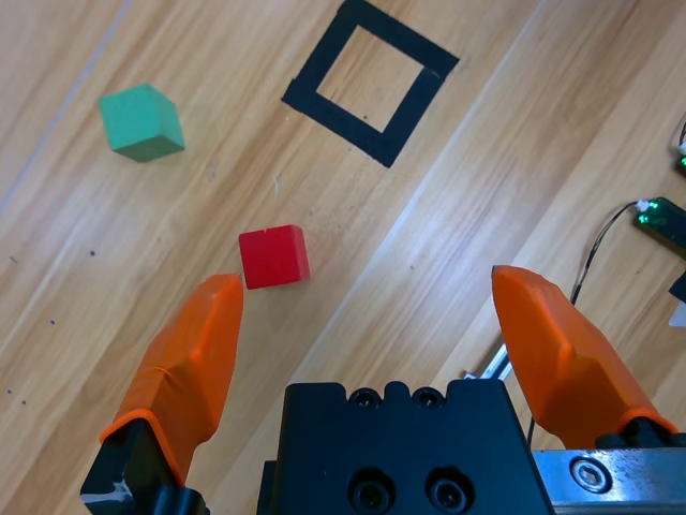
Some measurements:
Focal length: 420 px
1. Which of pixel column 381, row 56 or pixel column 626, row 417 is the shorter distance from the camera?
pixel column 626, row 417
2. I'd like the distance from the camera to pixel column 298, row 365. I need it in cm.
33.2
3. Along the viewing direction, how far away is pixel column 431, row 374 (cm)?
32.5
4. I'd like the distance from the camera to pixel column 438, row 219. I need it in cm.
32.6
